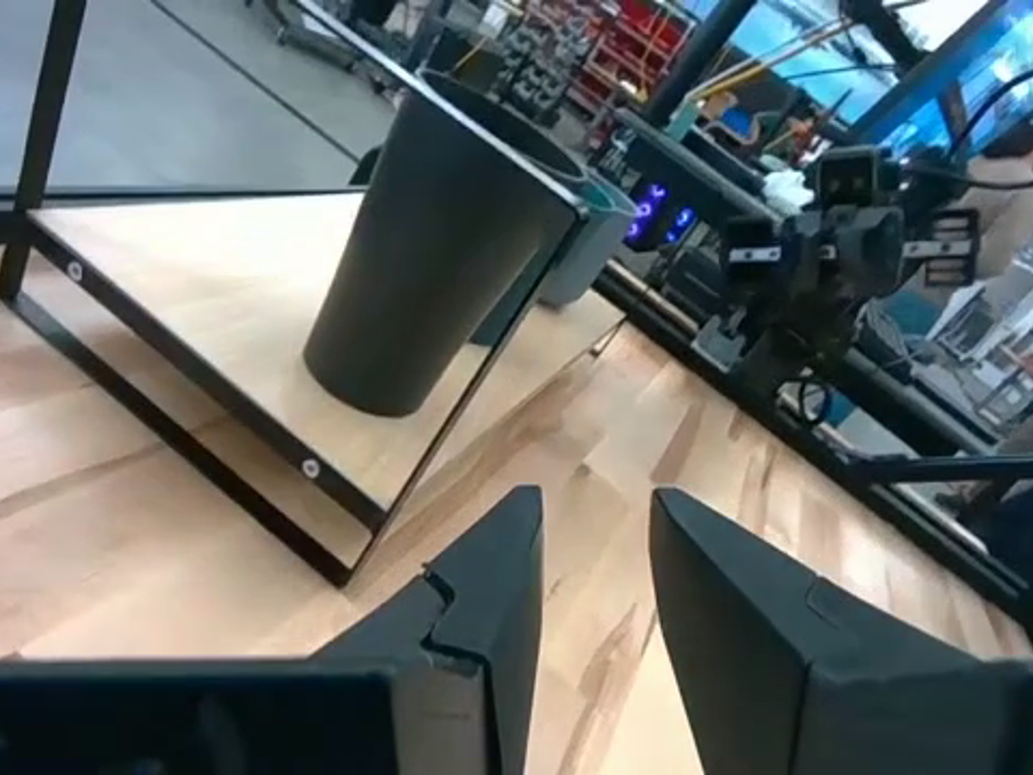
**How wide is the black tumbler where the fingers would close on it?
[A] 0.143 m
[B] 0.068 m**
[B] 0.068 m

**Give me a length estimate for the black tumbler.
[A] 0.149 m
[B] 0.295 m**
[A] 0.149 m

